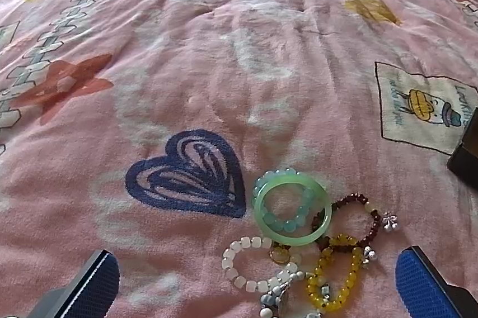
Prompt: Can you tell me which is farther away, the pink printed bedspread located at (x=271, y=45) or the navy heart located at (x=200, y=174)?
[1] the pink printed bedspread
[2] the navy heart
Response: 1

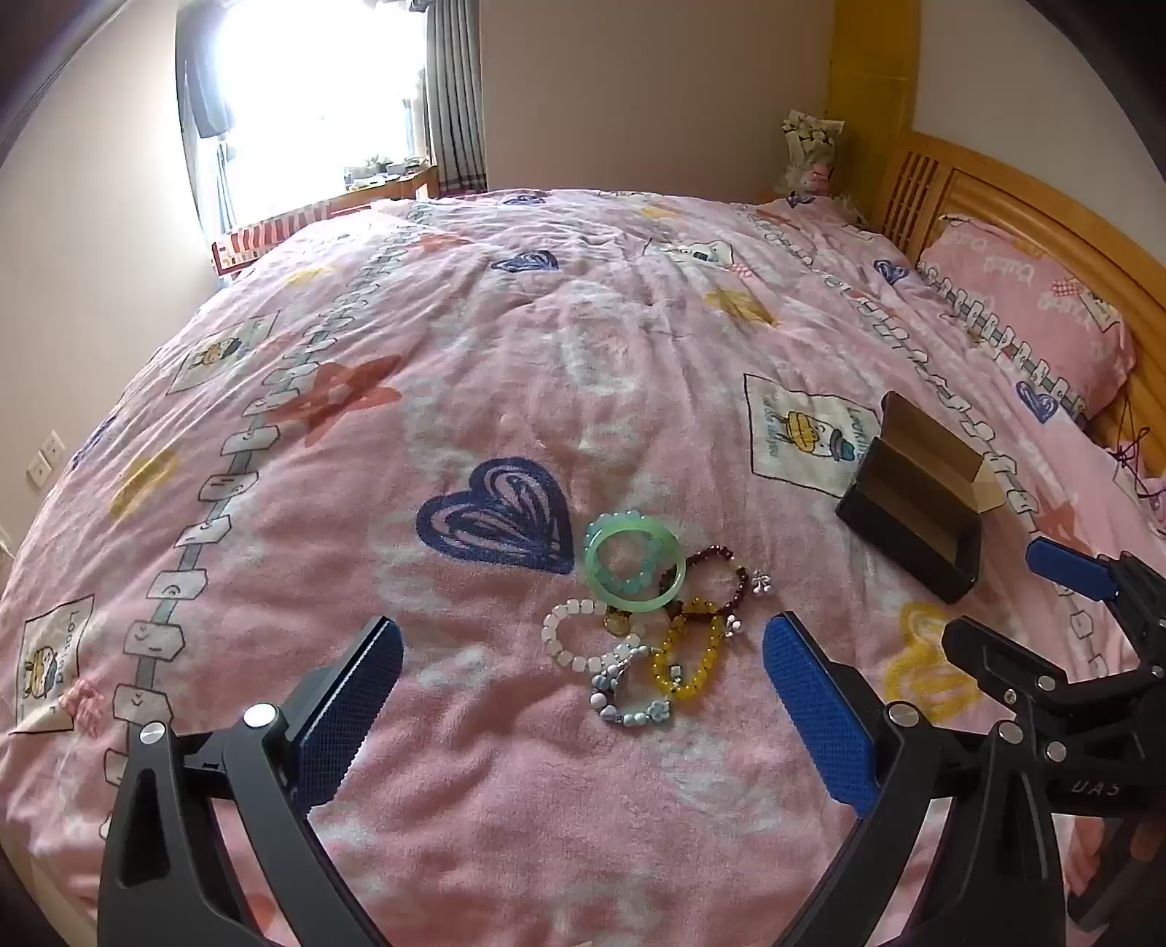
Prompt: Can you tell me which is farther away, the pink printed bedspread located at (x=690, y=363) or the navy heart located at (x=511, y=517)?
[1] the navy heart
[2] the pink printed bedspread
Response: 2

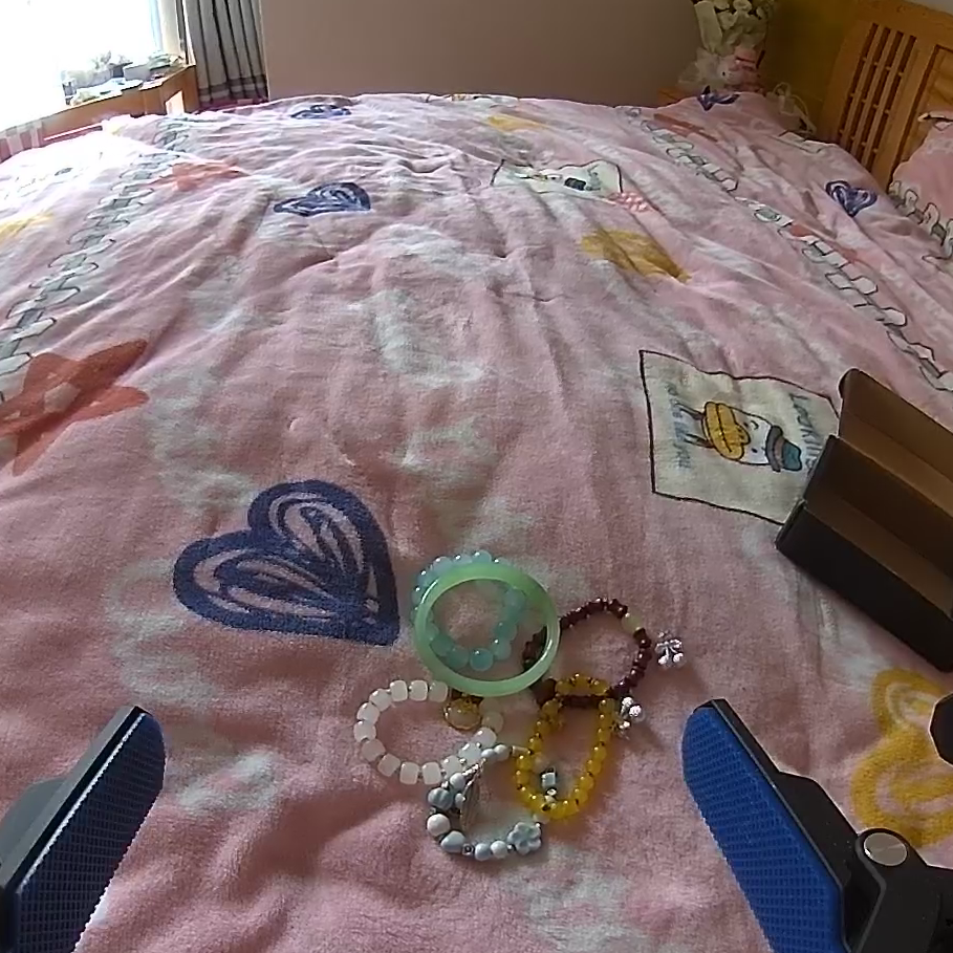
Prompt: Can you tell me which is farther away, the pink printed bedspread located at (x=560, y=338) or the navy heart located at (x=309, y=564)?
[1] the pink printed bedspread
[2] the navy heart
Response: 1

